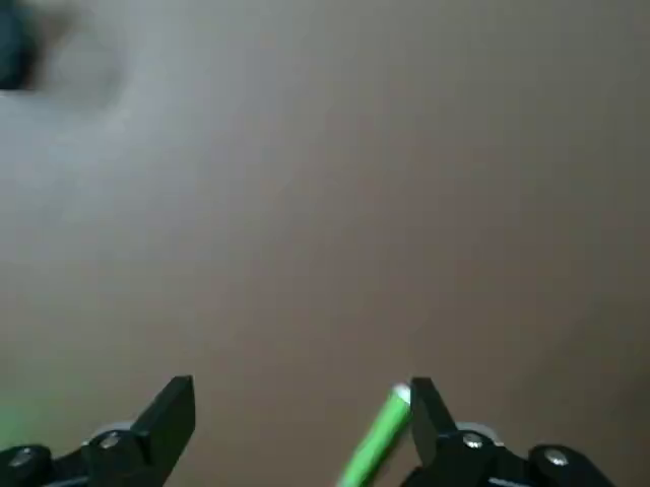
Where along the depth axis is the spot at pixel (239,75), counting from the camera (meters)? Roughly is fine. The spot at pixel (239,75) sits about 0.30m away.
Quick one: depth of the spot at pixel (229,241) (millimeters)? About 323mm.
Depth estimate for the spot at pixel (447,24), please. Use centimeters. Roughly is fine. Roughly 26cm.
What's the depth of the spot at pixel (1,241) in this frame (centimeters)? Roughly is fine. Depth: 38cm.
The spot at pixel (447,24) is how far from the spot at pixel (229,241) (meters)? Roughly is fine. My estimate is 0.23m.
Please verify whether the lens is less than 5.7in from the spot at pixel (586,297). no
